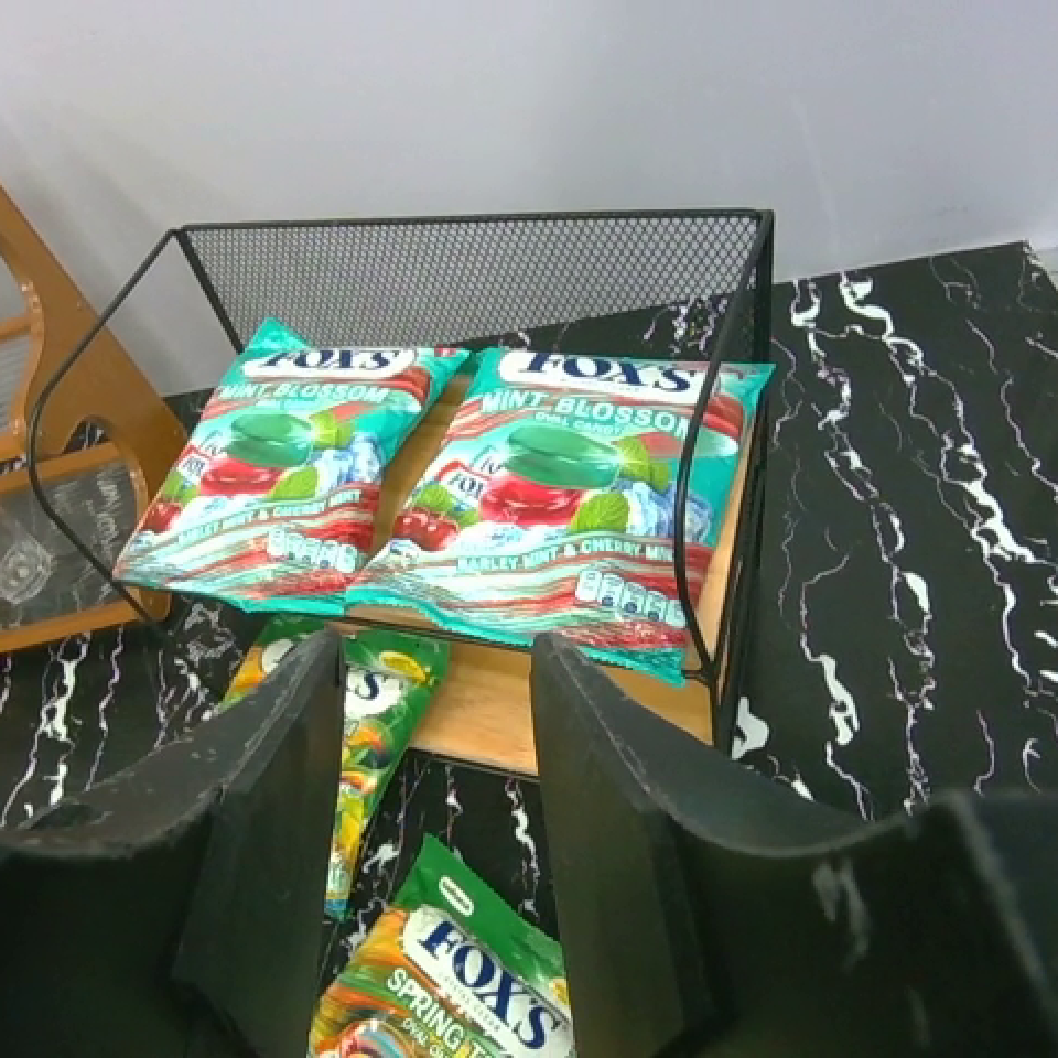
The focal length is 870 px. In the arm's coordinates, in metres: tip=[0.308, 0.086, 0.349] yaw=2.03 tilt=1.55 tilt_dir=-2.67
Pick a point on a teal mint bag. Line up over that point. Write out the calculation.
Teal mint bag: at (261, 516)
Where the gripper would land: (636, 1016)
Offset right in the image ≈ -0.114 m
Offset up in the image ≈ 0.162 m
Image right, in the arm's axes = (cos(yaw), sin(yaw)) = (cos(2.03), sin(2.03)) = (-0.443, 0.896)
Image up, in the arm's axes = (-sin(yaw), cos(yaw)) = (-0.896, -0.443)
Move = offset right · image right + offset up · image up = -0.114 · (-0.443, 0.896) + 0.162 · (-0.896, -0.443) = (-0.095, -0.174) m
New position = tip + move = (0.308, 0.086) + (-0.095, -0.174) = (0.213, -0.088) m
Length of the move = √((-0.095)² + (-0.174)²) = 0.198 m
Lined up already (within 0.02 m)? 0.198 ≥ 0.02, so no
